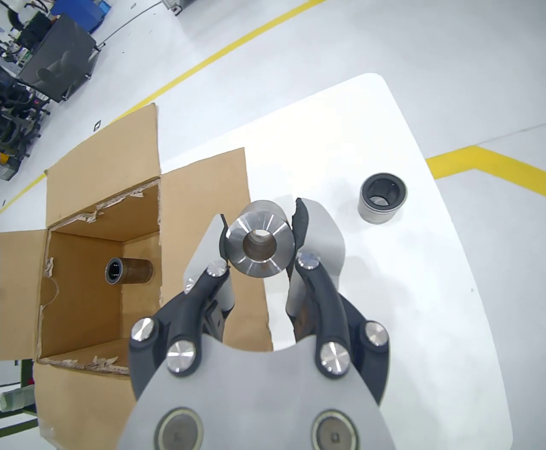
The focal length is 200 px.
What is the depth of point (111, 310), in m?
0.42
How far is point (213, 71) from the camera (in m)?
1.61
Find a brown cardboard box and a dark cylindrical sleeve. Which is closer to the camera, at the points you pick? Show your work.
Brown cardboard box: at (102, 169), depth ≈ 30.7 cm
Dark cylindrical sleeve: at (127, 271), depth ≈ 37.6 cm
Depths: 30.7 < 37.6
Closer: brown cardboard box
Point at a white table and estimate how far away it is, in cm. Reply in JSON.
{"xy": [427, 298], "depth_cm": 25.1}
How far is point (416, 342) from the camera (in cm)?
24.4
